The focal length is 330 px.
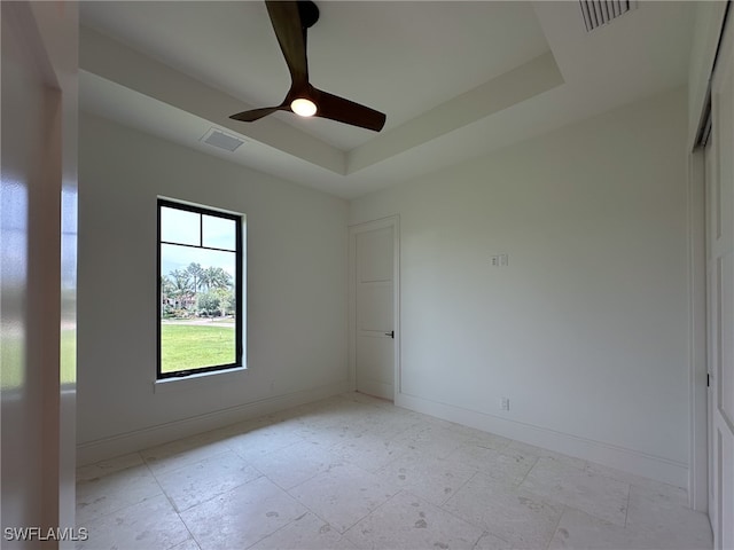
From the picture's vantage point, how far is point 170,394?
318 cm

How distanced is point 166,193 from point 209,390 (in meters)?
2.04

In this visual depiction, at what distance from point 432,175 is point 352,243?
5.15 ft

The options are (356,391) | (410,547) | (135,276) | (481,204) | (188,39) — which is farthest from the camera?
(356,391)

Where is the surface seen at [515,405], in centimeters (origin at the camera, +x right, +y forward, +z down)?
(144, 321, 127)

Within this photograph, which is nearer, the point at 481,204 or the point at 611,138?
the point at 611,138

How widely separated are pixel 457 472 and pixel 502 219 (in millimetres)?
2360

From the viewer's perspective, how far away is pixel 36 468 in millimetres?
496

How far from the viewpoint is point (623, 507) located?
2184 millimetres

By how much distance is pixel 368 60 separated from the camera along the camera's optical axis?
8.45 feet

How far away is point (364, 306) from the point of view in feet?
15.8

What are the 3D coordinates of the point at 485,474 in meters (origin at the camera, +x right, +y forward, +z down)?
(0.92, 2.56, 1.55)

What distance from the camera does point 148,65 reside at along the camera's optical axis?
2.51m

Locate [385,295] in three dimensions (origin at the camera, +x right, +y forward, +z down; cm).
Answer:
(26, 456, 28)

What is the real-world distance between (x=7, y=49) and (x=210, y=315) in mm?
3524

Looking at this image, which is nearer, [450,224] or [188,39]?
[188,39]

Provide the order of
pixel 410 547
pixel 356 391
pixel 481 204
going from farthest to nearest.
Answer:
pixel 356 391
pixel 481 204
pixel 410 547

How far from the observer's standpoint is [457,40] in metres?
2.38

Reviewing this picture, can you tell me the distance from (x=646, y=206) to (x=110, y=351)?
456cm

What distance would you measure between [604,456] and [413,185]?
3.30 m

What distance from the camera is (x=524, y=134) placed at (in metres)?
3.12

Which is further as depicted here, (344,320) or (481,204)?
(344,320)

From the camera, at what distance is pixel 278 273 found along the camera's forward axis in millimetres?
4113
